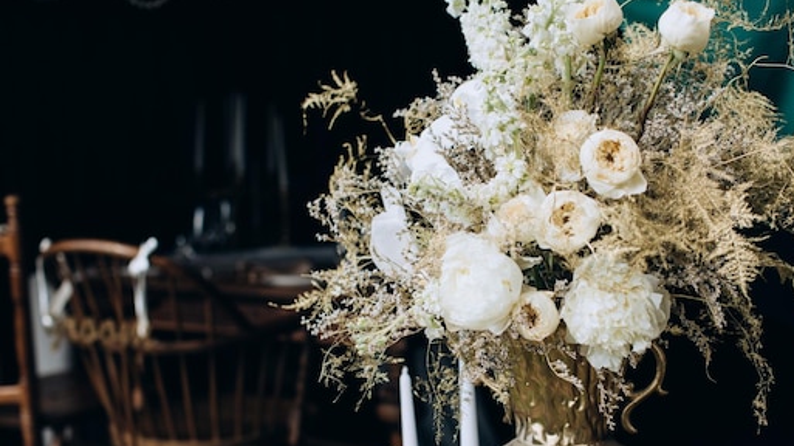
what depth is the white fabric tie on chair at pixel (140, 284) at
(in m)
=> roughly 3.48 m
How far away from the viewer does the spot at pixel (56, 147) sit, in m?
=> roughly 4.59 m
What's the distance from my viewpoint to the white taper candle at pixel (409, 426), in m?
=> roughly 2.20 m
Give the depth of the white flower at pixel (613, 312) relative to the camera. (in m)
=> roughly 1.93 m
